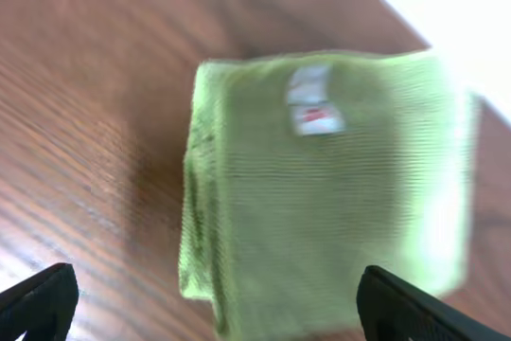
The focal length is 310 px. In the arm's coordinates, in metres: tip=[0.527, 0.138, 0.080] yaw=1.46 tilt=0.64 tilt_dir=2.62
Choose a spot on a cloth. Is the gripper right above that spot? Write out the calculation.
Cloth: pixel (311, 206)
Going straight down, the gripper lands at: (168, 245)
Gap right in the picture ~ 0.075 m
Gap up in the picture ~ 0.023 m
Picture right, in the arm's axes = (cos(yaw), sin(yaw)) = (cos(1.46), sin(1.46)) = (0.111, 0.994)
Picture up, in the arm's axes = (-sin(yaw), cos(yaw)) = (-0.994, 0.111)
Move = gap right * picture right + gap up * picture up = 0.075 * (0.111, 0.994) + 0.023 * (-0.994, 0.111) = (-0.015, 0.077) m
Goal = tip + move = (0.527, 0.138) + (-0.015, 0.077) = (0.512, 0.215) m
Length of the move = sqrt((-0.015)**2 + 0.077**2) = 0.078 m
Lined up (within 0.02 m)? 0.078 >= 0.02, so no
